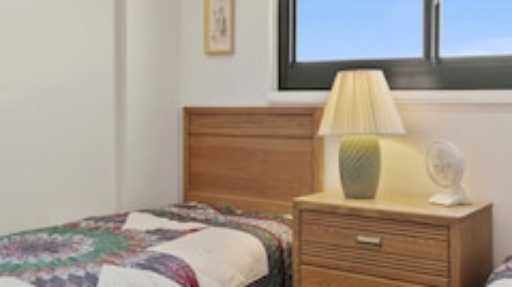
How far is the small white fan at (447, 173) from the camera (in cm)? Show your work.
Endpoints: (443, 140), (447, 207)
Real size: about 27.3 cm
Apparent size = sqrt((447 - 443)^2 + (207 - 140)^2) = 67 px
Focal length: about 600 px
Depth = focal length * real size / apparent size = 600 * 27.3 / 67 = 244.5 cm
